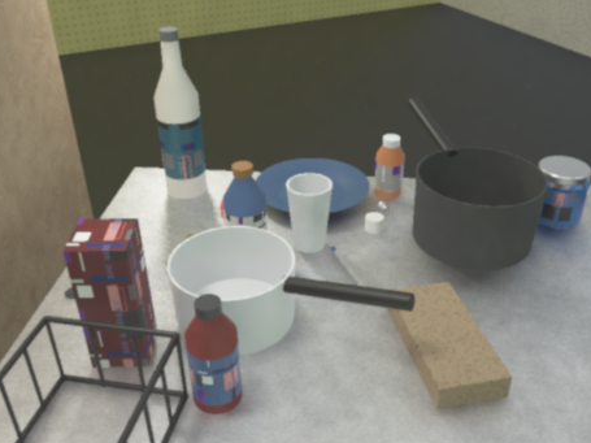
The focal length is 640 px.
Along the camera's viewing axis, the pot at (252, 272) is 96.1 centimeters out.
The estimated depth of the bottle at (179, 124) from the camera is 110.7 centimeters.
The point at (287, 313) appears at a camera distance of 85.5 centimeters.
